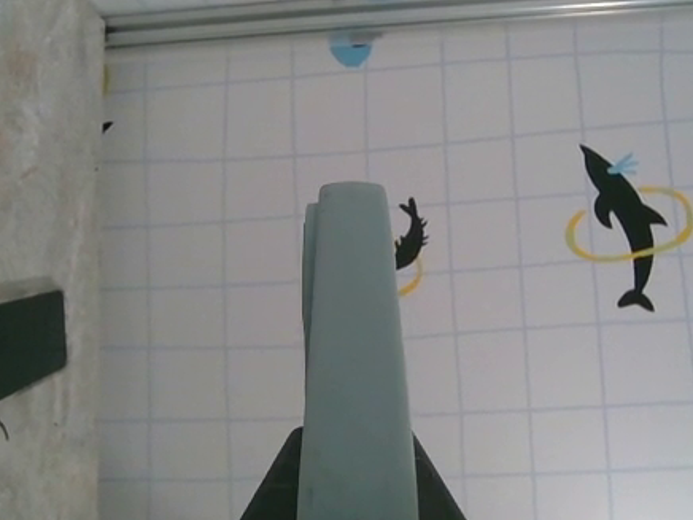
Query: Find the depth of the spot at (538, 172).
Result: Around 26.9 inches
Query: Could you tell me how far apart the spot at (418, 500) and the spot at (674, 320) really are?
Result: Around 26.9 inches
Query: Say which is nearer to the lens: the spot at (418, 500) or the spot at (162, 73).
Result: The spot at (418, 500)
Query: Say the depth of the spot at (598, 481).
Result: Around 25.8 inches
Query: please estimate depth for the spot at (674, 320)
Result: Around 26.1 inches
Query: Length of the straight line joining the spot at (689, 291) and the spot at (598, 481)?
Result: Around 8.7 inches
Query: Say the depth of the spot at (689, 291).
Result: Around 26.1 inches
